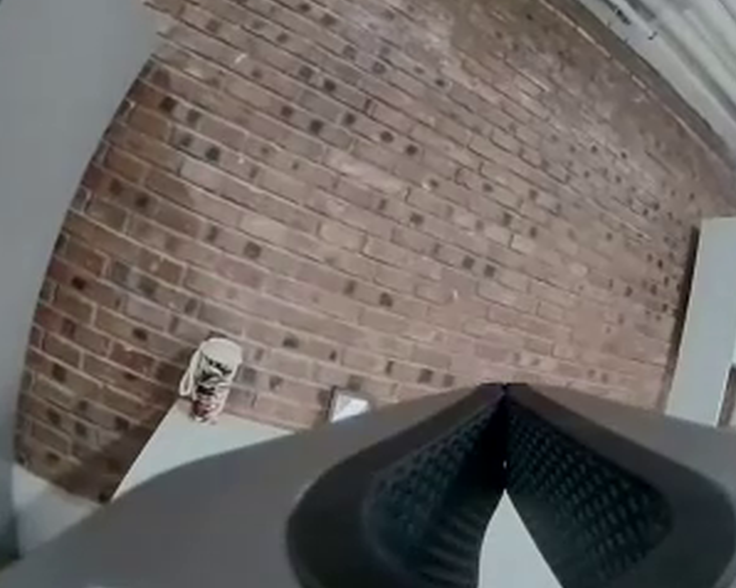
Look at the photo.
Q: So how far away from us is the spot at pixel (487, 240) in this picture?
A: 1.052 metres
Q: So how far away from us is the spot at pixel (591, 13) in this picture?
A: 1.033 metres
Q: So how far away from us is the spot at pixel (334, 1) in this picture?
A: 0.869 metres
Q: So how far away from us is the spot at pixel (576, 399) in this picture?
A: 0.094 metres
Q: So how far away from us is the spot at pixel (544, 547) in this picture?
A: 0.093 metres
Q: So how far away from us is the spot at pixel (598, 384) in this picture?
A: 1.215 metres
